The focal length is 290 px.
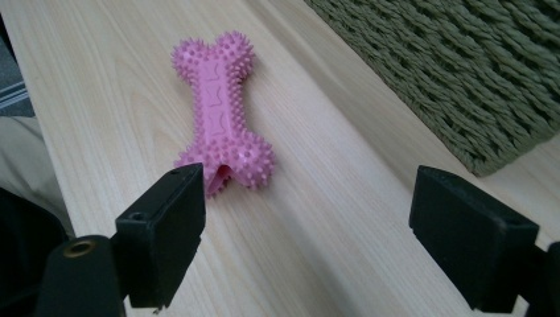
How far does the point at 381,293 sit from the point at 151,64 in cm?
22.9

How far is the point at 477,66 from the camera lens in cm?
14.4

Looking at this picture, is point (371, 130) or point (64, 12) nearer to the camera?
point (371, 130)

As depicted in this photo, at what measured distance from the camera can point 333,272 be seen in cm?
15.8

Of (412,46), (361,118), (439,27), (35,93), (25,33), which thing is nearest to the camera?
(439,27)

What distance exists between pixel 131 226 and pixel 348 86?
7.16 inches

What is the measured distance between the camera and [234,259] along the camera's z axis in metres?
0.16

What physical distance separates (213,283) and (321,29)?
20.5 cm

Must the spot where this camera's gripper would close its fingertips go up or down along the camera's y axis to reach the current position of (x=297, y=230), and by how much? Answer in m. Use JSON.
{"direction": "down", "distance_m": 0.033}

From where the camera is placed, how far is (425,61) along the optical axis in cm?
16.9

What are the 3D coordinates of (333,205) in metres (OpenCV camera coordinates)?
(0.033, 0.028, 0.173)

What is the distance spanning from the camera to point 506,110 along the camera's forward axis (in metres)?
0.14

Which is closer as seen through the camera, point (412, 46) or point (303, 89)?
point (412, 46)

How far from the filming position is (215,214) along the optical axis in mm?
174

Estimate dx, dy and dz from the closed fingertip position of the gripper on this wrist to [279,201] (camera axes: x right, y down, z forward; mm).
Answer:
(-9, 18, 64)

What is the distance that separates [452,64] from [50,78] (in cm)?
28.6

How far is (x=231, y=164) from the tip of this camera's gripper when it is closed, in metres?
0.06

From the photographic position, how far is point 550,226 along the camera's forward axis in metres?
0.16

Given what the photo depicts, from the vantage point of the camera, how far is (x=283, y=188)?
18.0 cm

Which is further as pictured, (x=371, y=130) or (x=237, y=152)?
(x=371, y=130)

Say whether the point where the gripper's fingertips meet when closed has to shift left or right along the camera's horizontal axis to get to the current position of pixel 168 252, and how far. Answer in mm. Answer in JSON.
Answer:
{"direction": "left", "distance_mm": 36}

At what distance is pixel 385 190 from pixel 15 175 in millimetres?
340

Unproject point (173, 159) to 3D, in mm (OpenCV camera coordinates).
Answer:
(-70, 0, 192)

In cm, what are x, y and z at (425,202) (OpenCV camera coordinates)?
(4.6, 1.4, 8.9)

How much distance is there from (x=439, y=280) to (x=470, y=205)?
10.5 centimetres

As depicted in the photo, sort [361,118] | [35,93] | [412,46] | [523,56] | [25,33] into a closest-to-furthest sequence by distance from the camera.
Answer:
[523,56], [412,46], [361,118], [35,93], [25,33]

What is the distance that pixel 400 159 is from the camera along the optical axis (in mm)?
184
